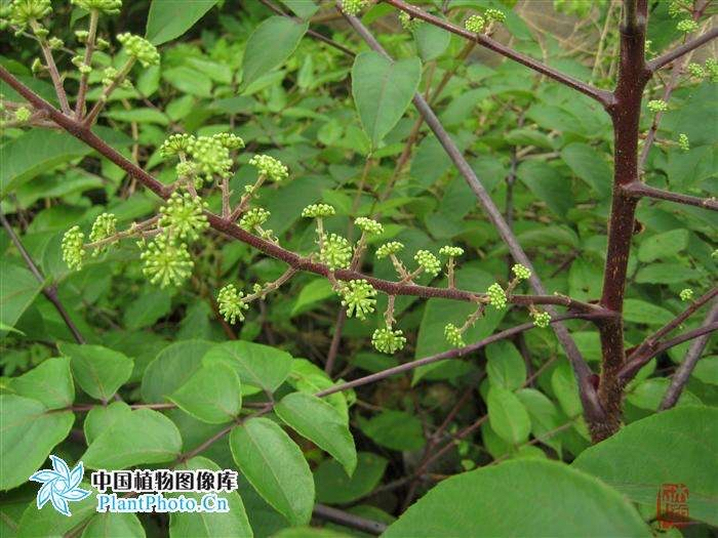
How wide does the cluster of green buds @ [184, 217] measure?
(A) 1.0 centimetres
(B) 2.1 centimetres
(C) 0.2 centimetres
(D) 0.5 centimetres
(B) 2.1 centimetres
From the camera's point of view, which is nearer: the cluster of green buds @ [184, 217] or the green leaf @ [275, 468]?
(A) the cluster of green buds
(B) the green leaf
(A) the cluster of green buds
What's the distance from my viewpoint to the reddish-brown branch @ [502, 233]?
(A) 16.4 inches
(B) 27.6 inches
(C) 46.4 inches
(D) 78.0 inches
(B) 27.6 inches
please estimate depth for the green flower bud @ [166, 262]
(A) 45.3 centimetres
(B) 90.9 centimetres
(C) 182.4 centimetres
(A) 45.3 centimetres
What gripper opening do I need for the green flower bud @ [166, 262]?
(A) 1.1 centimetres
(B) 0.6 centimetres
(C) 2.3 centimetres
(C) 2.3 centimetres
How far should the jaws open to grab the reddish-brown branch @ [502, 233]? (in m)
0.009 metres
